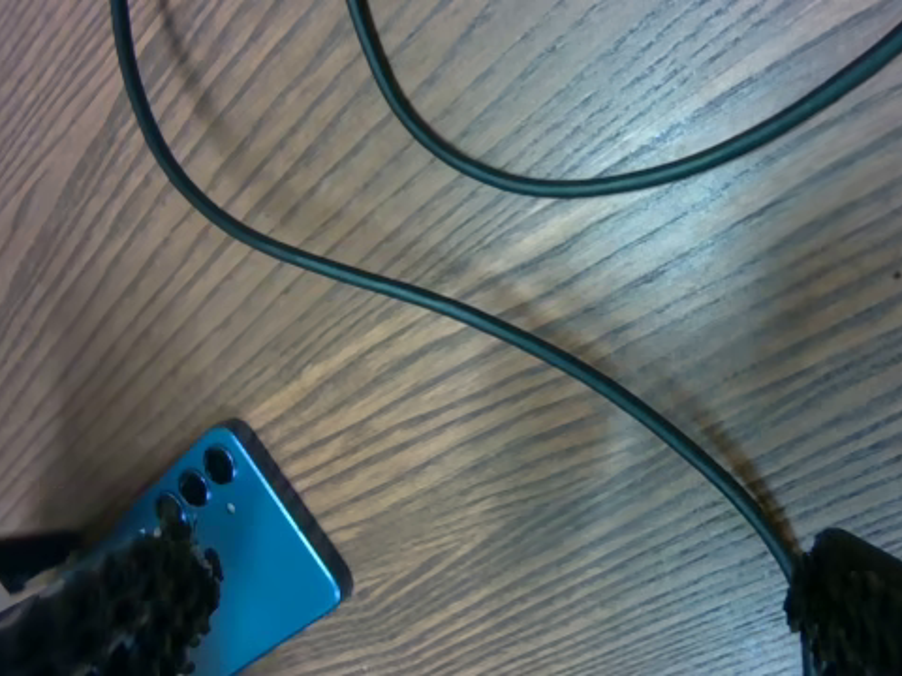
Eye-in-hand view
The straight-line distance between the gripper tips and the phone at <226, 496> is 15.7 centimeters.
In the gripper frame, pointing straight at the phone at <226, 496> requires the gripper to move down.
